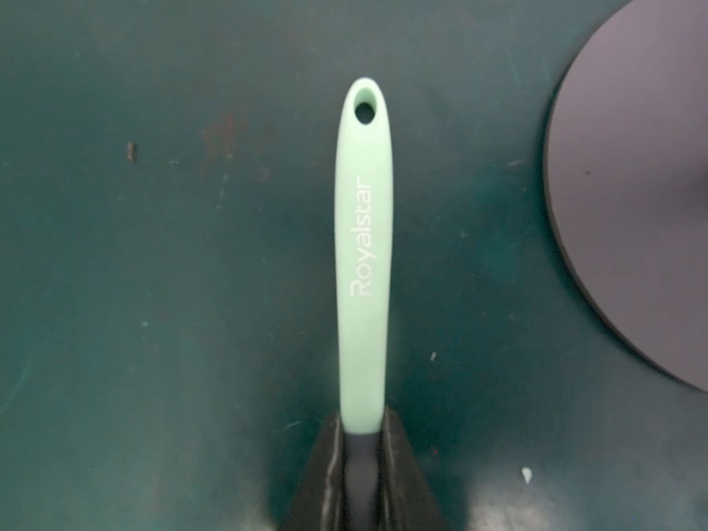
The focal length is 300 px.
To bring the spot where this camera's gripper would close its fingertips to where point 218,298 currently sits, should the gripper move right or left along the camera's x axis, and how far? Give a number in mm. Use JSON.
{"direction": "left", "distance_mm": 48}

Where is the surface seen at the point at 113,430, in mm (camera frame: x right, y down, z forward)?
(-81, 51, 102)

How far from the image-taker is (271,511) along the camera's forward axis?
0.10 metres

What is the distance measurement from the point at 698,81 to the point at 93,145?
21.6 centimetres

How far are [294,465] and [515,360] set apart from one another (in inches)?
3.05

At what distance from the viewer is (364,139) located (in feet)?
0.26

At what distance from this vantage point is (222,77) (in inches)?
4.41

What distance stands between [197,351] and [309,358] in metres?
0.04

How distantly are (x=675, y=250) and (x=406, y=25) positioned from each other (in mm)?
116

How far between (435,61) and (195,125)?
0.09m

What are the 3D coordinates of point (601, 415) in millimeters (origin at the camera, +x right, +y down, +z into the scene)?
(77, 44, 93)

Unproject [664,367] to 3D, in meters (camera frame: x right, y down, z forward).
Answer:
(0.096, 0.030, 0.092)

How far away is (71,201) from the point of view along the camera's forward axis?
111 millimetres

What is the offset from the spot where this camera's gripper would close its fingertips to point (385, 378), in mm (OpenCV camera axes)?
(9, -14, 2)

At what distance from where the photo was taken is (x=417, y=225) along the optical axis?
10.2 centimetres

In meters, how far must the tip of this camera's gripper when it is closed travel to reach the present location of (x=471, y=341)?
0.04

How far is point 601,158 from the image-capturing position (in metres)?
0.10

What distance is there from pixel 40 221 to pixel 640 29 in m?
0.23

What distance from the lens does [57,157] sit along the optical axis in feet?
0.37

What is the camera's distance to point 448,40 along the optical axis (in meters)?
0.11

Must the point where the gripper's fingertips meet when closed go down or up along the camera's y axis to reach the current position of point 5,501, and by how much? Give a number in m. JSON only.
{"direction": "down", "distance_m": 0.024}

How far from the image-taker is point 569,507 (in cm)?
9.2
